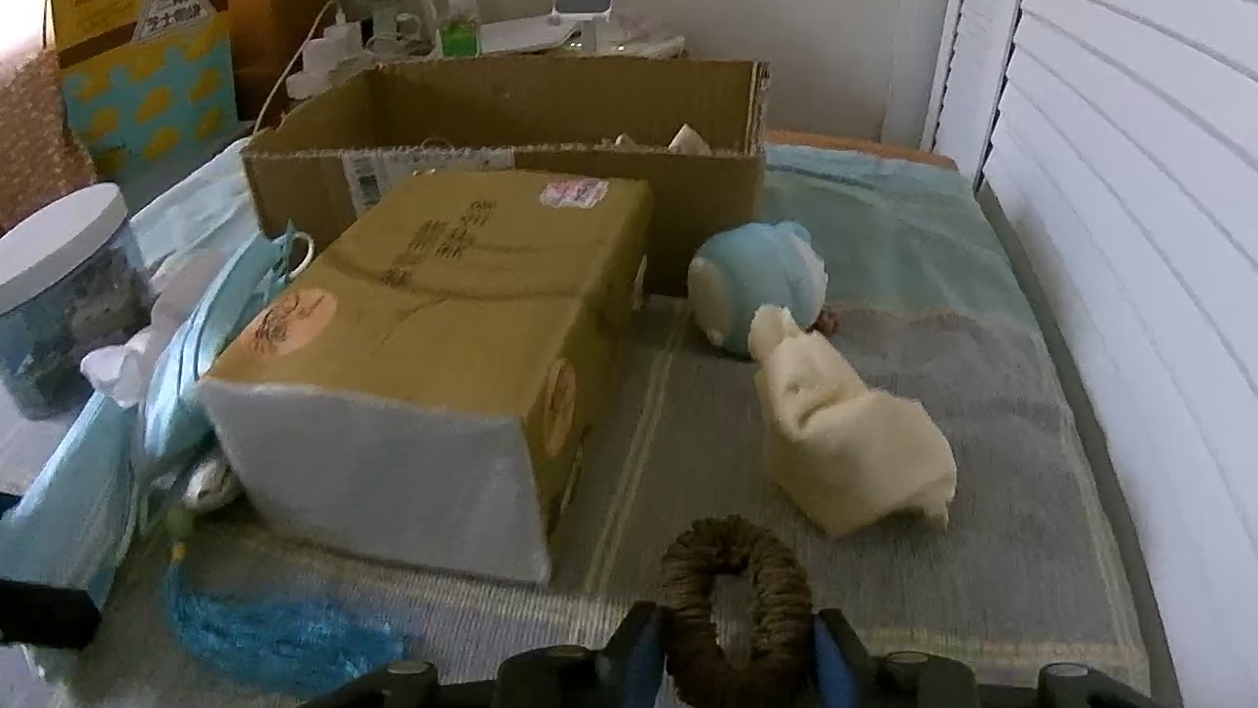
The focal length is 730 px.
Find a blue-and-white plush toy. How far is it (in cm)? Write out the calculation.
Pixel: (761, 263)
Edges: (694, 313), (817, 254)
Span in pixels = √((817 - 694)² + (313 - 254)²) = 136 px
True span ≈ 4.8 cm
Depth = focal length · true span / span in pixels = 730 · 4.8 / 136 = 25.8 cm
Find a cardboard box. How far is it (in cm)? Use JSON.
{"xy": [409, 409], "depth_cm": 14.8}
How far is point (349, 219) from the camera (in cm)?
26.3
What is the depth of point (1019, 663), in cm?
17.5
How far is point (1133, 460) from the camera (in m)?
0.234
